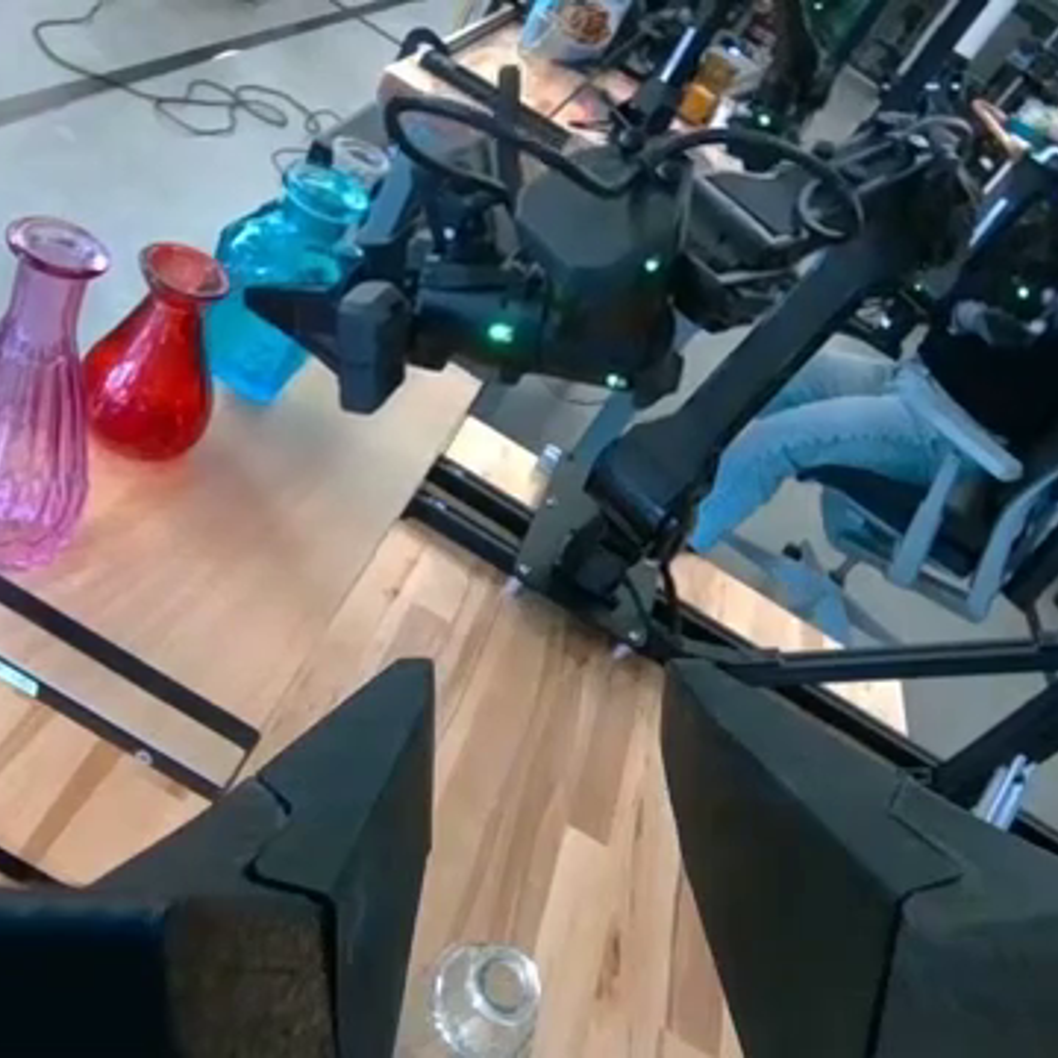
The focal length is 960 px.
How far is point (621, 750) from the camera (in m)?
0.725
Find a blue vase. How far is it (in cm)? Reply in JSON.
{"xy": [283, 248], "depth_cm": 50.6}
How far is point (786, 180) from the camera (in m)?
0.540
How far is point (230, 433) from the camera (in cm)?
53.9
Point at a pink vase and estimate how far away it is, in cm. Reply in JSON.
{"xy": [4, 451], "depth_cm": 38.3}
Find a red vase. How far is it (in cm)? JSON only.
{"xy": [148, 368], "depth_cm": 46.9}
